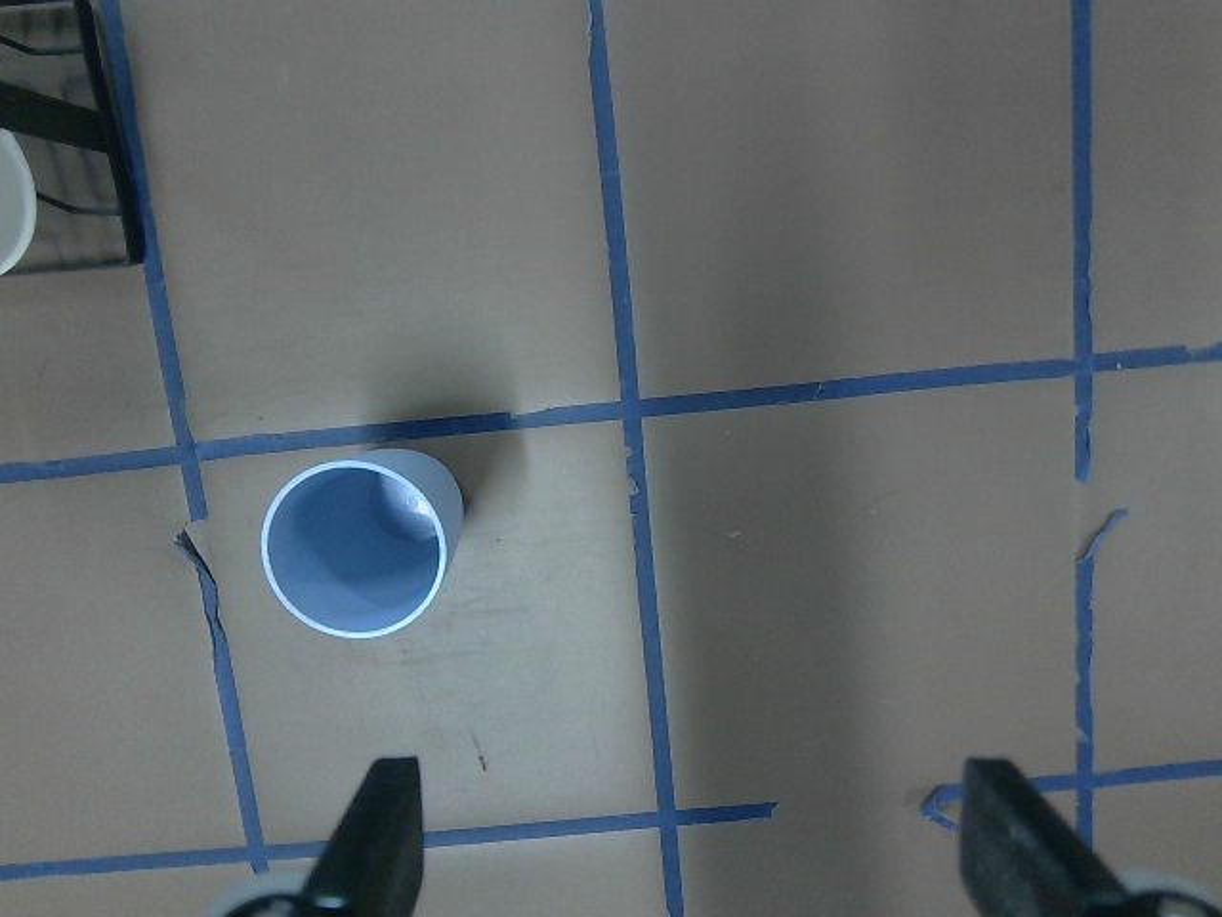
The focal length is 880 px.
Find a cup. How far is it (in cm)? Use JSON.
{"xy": [358, 543], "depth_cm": 46.1}
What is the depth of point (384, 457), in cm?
42.5
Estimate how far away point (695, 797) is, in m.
0.51
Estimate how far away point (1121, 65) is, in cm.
44.1
